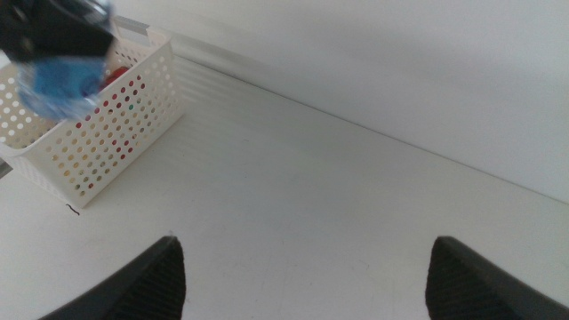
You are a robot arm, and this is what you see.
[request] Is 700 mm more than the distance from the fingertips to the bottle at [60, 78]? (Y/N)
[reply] Y.
